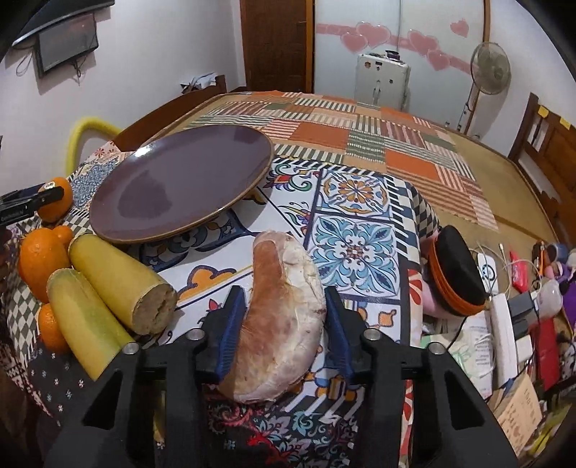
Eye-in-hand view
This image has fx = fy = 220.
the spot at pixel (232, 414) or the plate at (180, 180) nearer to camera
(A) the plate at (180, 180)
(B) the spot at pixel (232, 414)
B
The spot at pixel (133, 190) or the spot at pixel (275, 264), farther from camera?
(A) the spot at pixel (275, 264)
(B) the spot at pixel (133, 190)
B
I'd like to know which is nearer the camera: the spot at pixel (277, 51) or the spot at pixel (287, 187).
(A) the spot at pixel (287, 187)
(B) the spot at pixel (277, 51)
A
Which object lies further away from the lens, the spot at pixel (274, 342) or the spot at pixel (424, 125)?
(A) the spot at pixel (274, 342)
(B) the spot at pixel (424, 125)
B
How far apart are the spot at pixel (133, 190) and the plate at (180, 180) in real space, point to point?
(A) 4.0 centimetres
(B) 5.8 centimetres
B
